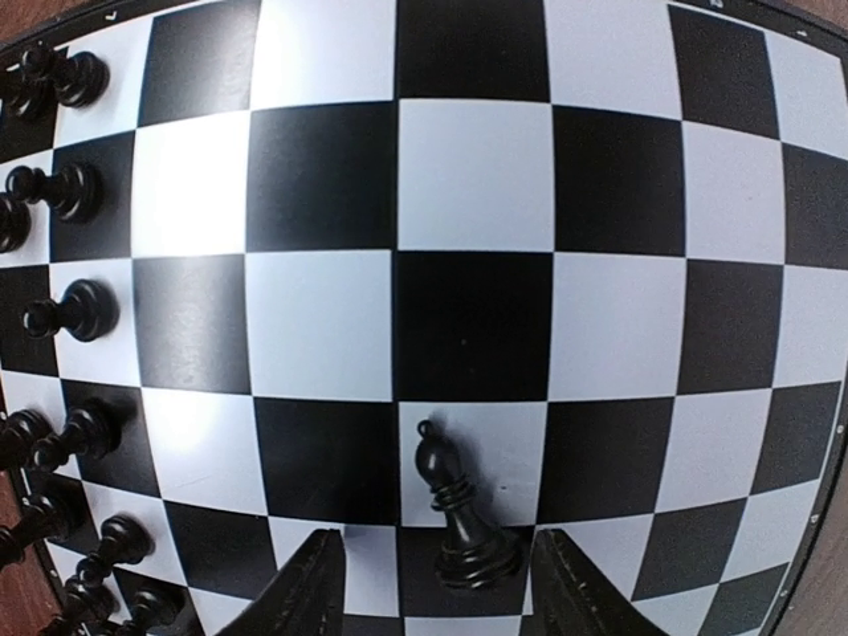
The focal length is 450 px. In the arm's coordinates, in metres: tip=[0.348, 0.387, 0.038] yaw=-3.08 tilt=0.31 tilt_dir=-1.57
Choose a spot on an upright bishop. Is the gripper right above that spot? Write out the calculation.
Upright bishop: at (459, 512)
Where the gripper would land: (438, 555)
Gap right in the image ≈ 0.005 m
Gap up in the image ≈ 0.013 m
Image right, in the arm's axes = (cos(yaw), sin(yaw)) = (cos(-3.08), sin(-3.08)) = (-0.998, -0.062)
Image up, in the arm's axes = (-sin(yaw), cos(yaw)) = (0.062, -0.998)
Move = gap right × image right + gap up × image up = 0.005 × (-0.998, -0.062) + 0.013 × (0.062, -0.998) = (-0.004, -0.013) m
Goal = tip + move = (0.348, 0.387) + (-0.004, -0.013) = (0.344, 0.374) m
Length of the move = √((-0.004)² + (-0.013)²) = 0.014 m
Lined up (within 0.02 m)? 0.014 < 0.02, so yes
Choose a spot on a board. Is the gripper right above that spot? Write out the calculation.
Board: at (478, 171)
Where the gripper would land: (438, 555)
Gap right in the image ≈ 0.009 m
Gap up in the image ≈ 0.083 m
Image right, in the arm's axes = (cos(yaw), sin(yaw)) = (cos(-3.08), sin(-3.08)) = (-0.998, -0.062)
Image up, in the arm's axes = (-sin(yaw), cos(yaw)) = (0.062, -0.998)
Move = gap right × image right + gap up × image up = 0.009 × (-0.998, -0.062) + 0.083 × (0.062, -0.998) = (-0.004, -0.083) m
Goal = tip + move = (0.348, 0.387) + (-0.004, -0.083) = (0.344, 0.304) m
Length of the move = √((-0.004)² + (-0.083)²) = 0.083 m
Lined up (within 0.02 m)? 0.083 ≥ 0.02, so no
